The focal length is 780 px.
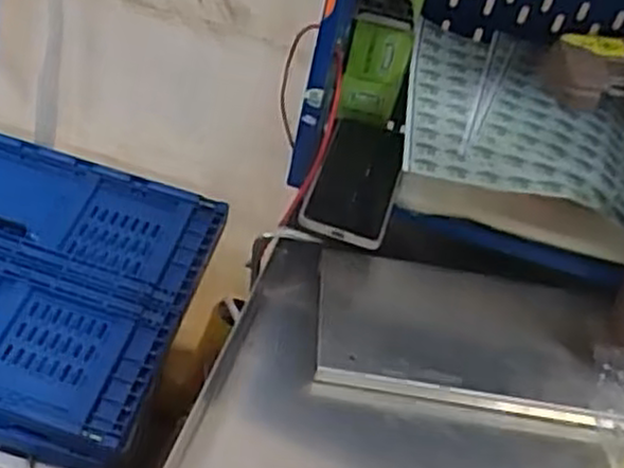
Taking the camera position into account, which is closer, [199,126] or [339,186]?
[339,186]

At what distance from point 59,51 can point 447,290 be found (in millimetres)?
610

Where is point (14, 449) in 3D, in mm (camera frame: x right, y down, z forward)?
(-337, 245, 844)

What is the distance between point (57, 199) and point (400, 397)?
0.561 metres

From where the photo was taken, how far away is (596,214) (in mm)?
724

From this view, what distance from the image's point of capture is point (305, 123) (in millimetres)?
735

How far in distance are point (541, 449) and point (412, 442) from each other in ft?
0.376

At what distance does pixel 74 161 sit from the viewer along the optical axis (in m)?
1.063

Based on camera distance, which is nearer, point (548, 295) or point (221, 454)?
point (221, 454)

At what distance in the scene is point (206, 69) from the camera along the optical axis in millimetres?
997

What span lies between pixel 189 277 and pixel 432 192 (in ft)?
1.184

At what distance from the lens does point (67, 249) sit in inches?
38.02

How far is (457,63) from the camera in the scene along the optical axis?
2.679 feet

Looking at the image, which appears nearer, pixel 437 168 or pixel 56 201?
pixel 437 168

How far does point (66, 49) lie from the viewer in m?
1.023

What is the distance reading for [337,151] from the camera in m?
0.888

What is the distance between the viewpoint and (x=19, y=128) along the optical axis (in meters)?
1.114

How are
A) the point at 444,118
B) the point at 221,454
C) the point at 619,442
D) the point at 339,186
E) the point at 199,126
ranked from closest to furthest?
the point at 221,454
the point at 619,442
the point at 444,118
the point at 339,186
the point at 199,126

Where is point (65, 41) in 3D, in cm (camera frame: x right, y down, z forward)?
(-32.7, -25.6, 101.8)

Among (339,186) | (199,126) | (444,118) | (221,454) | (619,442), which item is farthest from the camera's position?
(199,126)

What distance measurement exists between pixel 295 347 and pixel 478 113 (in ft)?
0.916

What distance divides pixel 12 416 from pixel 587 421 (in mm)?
570

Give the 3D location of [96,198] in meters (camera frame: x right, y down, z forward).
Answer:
(-0.291, -0.049, 1.038)
